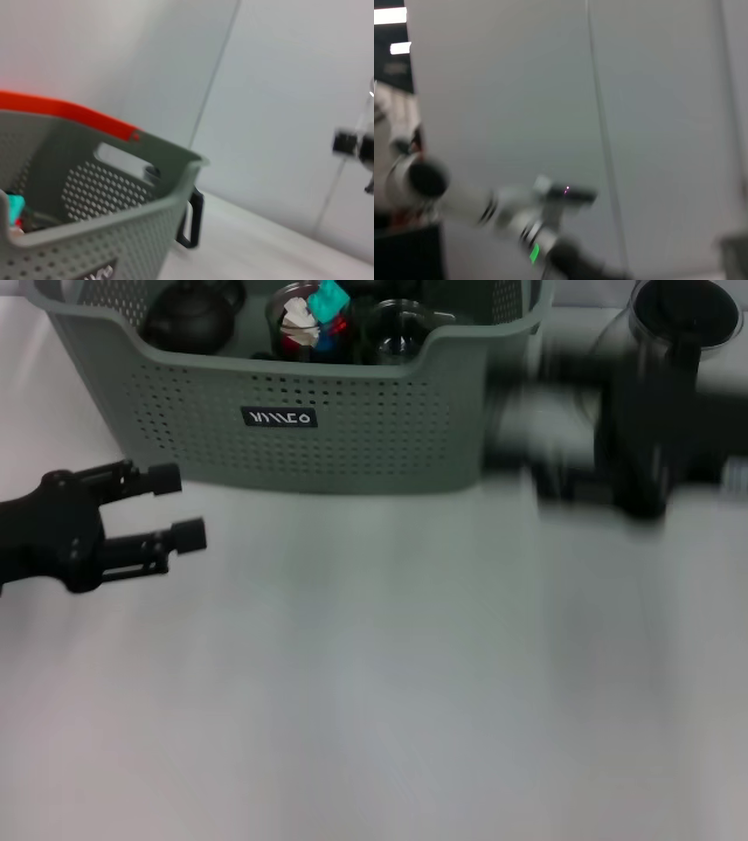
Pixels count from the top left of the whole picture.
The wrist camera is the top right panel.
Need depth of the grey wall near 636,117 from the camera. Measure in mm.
779 millimetres.
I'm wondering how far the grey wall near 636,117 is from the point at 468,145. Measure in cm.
37.4 centimetres.
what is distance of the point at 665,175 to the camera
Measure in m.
0.788 metres.
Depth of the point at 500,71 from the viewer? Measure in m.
0.775 metres.
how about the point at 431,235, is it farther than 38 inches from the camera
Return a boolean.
False
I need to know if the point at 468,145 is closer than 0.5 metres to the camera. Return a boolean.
False
